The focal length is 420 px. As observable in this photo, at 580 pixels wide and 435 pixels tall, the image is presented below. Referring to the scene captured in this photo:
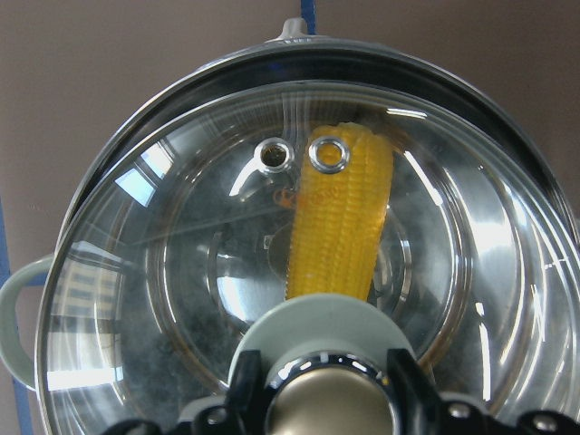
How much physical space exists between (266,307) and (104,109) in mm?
184

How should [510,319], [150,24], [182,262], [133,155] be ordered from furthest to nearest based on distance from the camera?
[150,24], [182,262], [510,319], [133,155]

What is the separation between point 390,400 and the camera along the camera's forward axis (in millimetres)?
126

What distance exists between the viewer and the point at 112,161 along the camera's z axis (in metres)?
0.18

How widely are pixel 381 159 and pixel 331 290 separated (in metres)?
0.07

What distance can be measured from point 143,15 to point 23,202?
163 mm

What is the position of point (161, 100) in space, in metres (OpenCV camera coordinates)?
(-0.057, -0.049, 0.178)

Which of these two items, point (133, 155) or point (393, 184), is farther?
point (393, 184)

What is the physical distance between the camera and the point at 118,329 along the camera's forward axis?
8.68 inches

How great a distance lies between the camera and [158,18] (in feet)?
0.97

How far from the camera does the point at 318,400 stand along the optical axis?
124mm

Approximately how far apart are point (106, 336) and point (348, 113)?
0.17 metres

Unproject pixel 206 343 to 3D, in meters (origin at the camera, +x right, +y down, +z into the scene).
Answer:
(-0.058, 0.083, 0.271)

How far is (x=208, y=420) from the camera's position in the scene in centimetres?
10.7

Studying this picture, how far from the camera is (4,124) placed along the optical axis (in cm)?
30.3

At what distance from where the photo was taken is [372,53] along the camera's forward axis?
17.7 cm

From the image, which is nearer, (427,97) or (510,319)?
(427,97)
